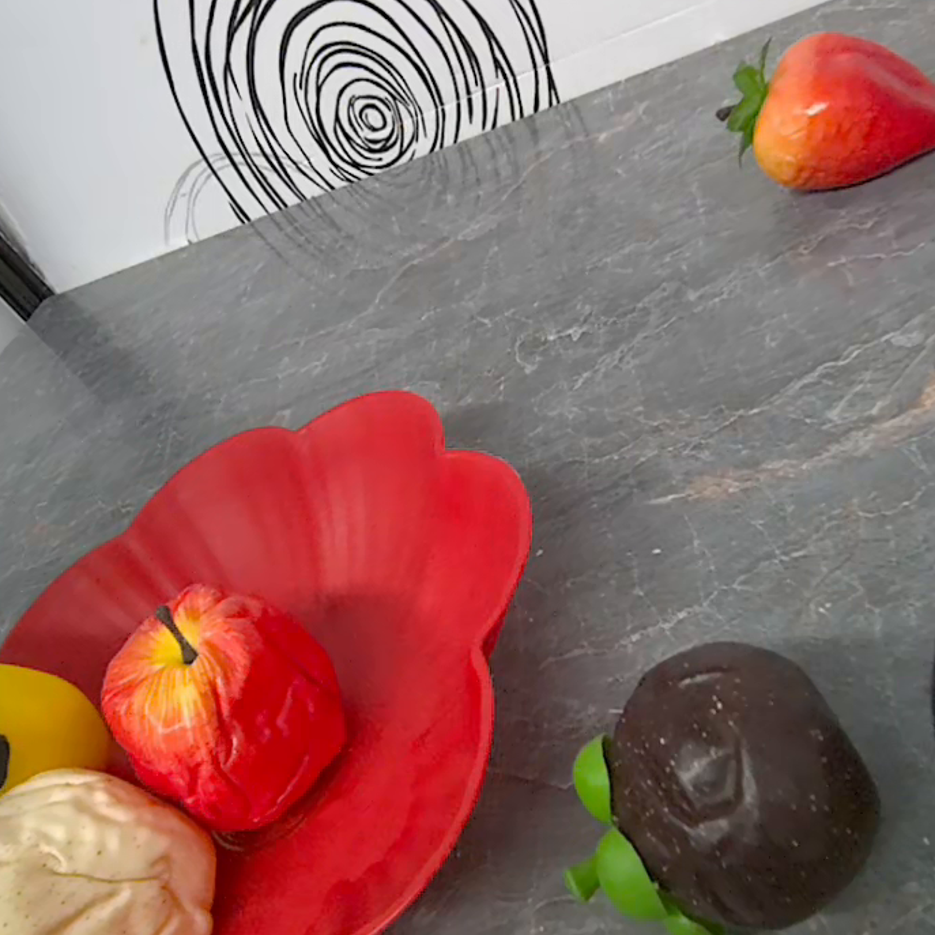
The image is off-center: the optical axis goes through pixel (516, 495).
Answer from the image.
<question>Identify the red apple and give its position relative to the camera as x, y, z in inches, using the axes x right, y down, z forward.</question>
<answer>(-3.2, 2.2, 10.8)</answer>
<question>Express the location of the yellow lemon relative to the camera as a 3D vector in inches, with the axes being x right, y down, z forward.</question>
<answer>(-6.4, 2.5, 12.4)</answer>
